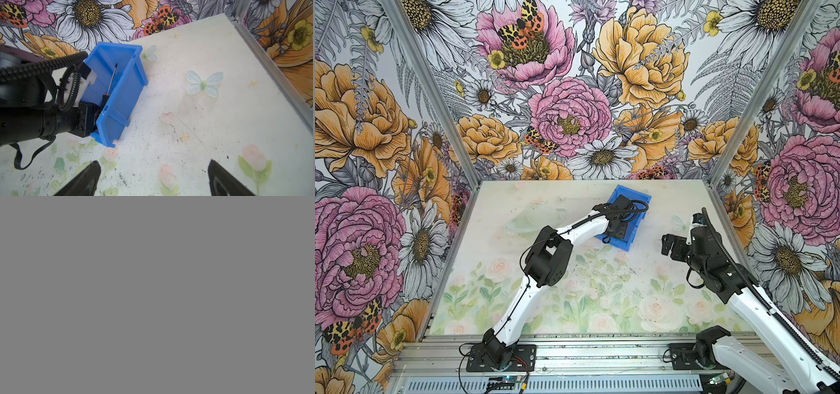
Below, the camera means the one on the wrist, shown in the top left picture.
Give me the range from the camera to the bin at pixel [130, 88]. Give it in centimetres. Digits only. 29.6
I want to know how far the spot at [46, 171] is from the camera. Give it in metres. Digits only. 0.319
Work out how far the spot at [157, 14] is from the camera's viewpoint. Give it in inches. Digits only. 17.2
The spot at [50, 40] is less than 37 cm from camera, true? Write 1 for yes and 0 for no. 0
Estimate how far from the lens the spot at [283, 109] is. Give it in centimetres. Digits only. 25.6
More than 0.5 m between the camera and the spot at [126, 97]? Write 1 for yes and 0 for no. 0
